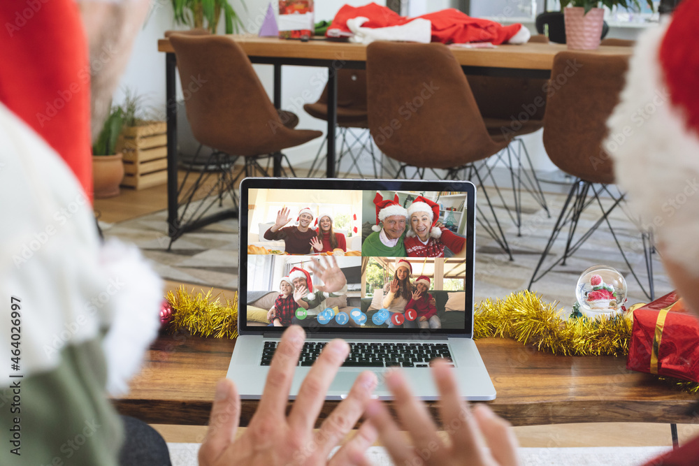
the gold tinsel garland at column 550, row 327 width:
8 centimetres
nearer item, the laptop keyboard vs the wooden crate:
the laptop keyboard
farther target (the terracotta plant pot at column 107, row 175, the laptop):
the terracotta plant pot
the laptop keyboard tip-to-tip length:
29 centimetres
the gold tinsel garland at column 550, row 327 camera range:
164 centimetres
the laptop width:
36 centimetres
